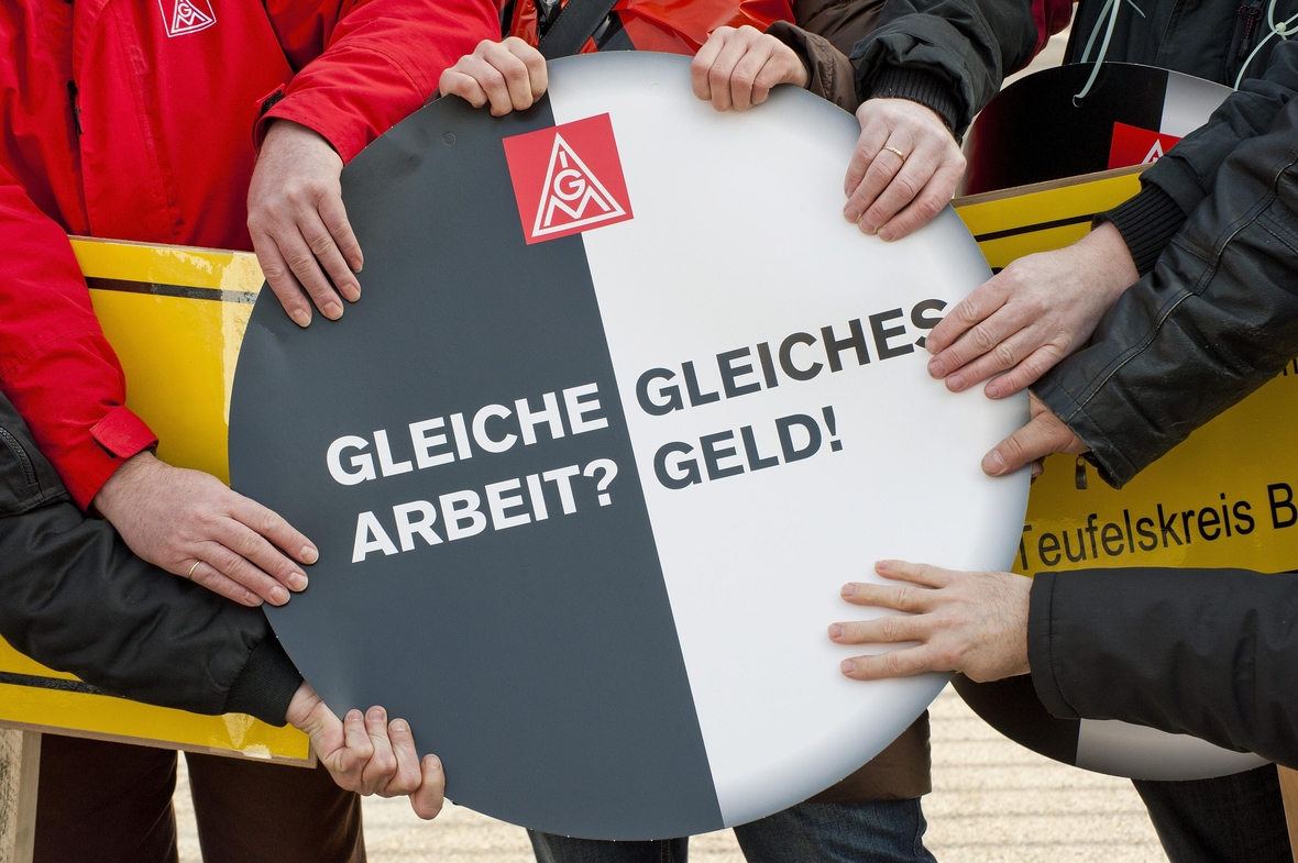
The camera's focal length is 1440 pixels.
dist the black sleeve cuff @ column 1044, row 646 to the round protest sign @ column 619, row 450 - 36.3 centimeters
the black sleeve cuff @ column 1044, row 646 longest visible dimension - 10.8 centimeters
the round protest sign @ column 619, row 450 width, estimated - 61.9 centimeters
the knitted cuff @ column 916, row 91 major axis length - 8.5 centimeters
